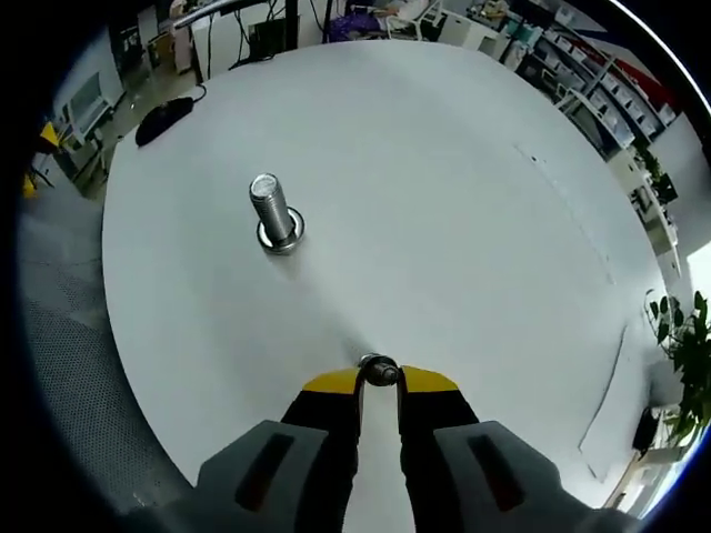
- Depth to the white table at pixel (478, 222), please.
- Approx. 212 mm
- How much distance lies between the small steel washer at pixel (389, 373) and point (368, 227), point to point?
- Approx. 117 mm
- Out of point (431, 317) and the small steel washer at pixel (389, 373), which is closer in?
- The small steel washer at pixel (389, 373)
